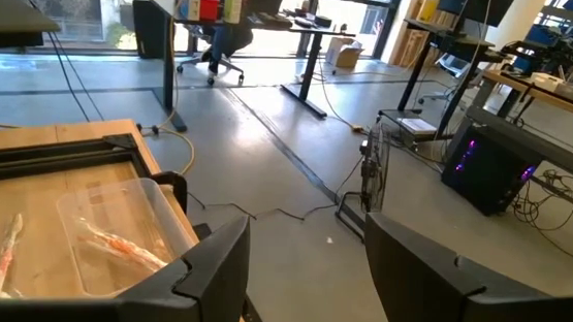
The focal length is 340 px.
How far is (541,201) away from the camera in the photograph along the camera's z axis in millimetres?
2500

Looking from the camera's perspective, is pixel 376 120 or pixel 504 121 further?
pixel 376 120

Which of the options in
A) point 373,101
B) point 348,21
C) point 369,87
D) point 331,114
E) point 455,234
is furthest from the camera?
point 348,21

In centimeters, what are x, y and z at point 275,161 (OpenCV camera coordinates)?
(-8.3, 0.4, 247.4)

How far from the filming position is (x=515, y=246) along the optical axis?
221.1 centimetres

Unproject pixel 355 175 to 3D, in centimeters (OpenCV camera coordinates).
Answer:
(52.2, 11.3, 253.2)

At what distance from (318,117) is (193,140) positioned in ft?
4.39

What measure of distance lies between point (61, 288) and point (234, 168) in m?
1.86

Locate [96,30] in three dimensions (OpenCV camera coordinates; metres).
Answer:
(-1.930, -1.328, 3.364)

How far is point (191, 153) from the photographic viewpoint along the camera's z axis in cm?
233.1

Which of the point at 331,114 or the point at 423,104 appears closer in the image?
the point at 331,114

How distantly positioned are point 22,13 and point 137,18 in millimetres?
2656

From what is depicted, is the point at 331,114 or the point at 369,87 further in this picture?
the point at 369,87

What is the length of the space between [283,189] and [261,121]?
3.211 ft

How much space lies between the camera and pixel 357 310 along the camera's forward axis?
152.8 centimetres

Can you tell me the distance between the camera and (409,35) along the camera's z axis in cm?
544.9

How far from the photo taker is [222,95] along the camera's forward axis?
3268 mm

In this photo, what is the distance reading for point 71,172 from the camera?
63.3 centimetres

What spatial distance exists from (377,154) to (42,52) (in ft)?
10.82

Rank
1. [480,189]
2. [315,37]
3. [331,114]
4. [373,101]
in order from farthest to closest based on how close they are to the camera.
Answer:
1. [373,101]
2. [331,114]
3. [315,37]
4. [480,189]

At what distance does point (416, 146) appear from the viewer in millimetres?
3169

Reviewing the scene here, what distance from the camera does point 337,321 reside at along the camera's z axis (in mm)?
1459

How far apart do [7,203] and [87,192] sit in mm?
116
